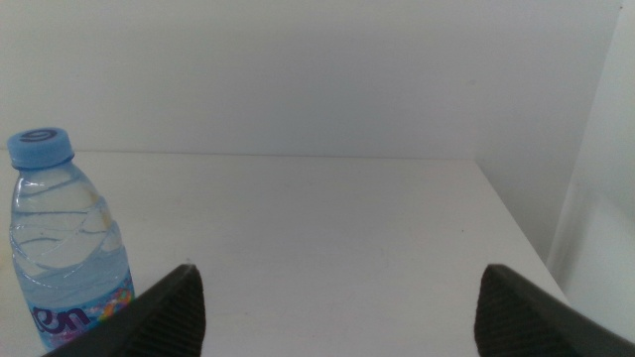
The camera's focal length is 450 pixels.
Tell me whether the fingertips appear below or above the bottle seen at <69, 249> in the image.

Below.

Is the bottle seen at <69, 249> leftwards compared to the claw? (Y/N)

Y.

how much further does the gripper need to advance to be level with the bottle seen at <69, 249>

138 mm.

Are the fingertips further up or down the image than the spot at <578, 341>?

Up.

